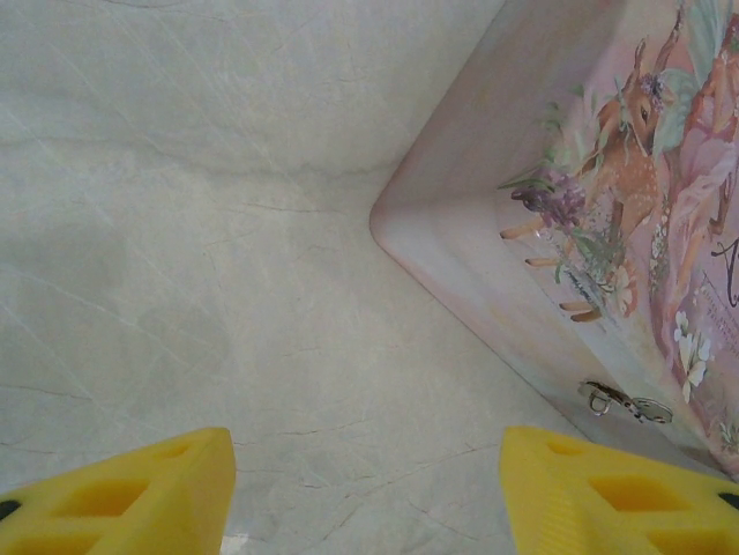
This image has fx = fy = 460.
Depth check: which is nearer the camera, the spot at pixel (426,305) or the spot at pixel (155,145)?
[A] the spot at pixel (155,145) [B] the spot at pixel (426,305)
A
Depth check: which is nearer the camera, the spot at pixel (691,128) or the spot at pixel (508,221)?
[A] the spot at pixel (508,221) [B] the spot at pixel (691,128)
A
Depth check: which is nearer the camera, the spot at pixel (485,517) or the pink tin @ (647,231)?
[A] the pink tin @ (647,231) [B] the spot at pixel (485,517)
A
Depth check: which is nearer the camera, the spot at pixel (612,212) or the spot at pixel (574,370)?
[A] the spot at pixel (612,212) [B] the spot at pixel (574,370)
A
Estimate the distance that separates the spot at pixel (574,370) and the pink tin @ (647,231).
[A] 69 mm [B] 36 mm
A
